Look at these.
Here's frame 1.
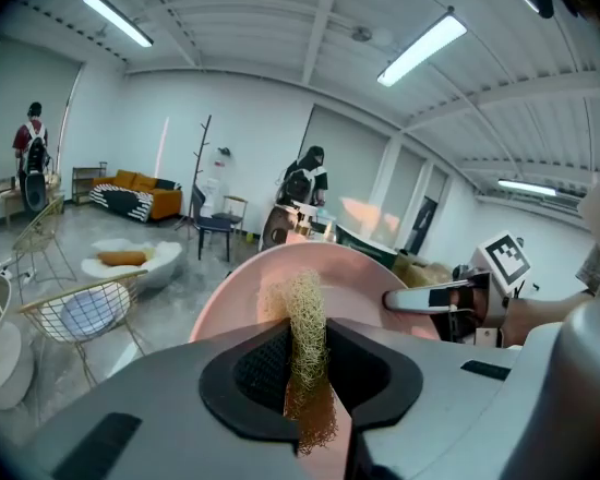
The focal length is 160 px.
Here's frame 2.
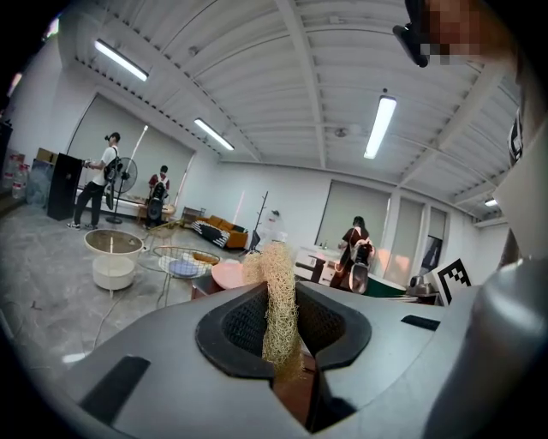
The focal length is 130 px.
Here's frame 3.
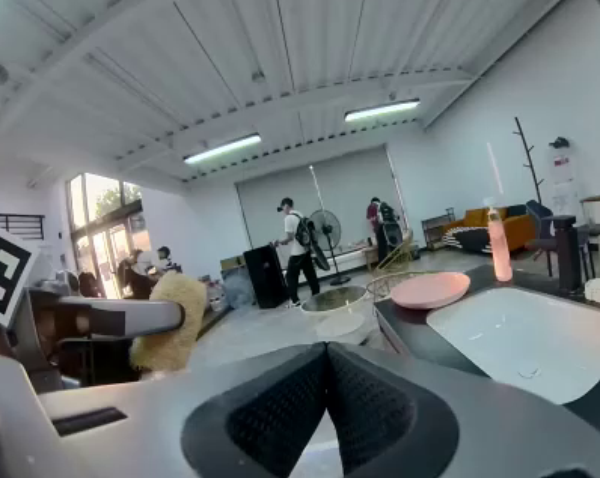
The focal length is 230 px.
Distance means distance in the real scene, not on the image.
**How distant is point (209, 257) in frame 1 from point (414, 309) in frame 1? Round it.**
2.1m

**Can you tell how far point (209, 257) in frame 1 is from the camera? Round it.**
1.9m

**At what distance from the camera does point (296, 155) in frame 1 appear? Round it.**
2.6m

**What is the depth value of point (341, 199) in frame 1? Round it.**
3.0m

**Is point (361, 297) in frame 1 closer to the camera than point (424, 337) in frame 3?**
yes

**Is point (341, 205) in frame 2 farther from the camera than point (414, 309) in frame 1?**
yes

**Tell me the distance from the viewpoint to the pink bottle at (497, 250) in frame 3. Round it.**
0.5m

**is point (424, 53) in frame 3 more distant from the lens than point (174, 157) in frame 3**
no

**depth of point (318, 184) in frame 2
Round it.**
3.3m

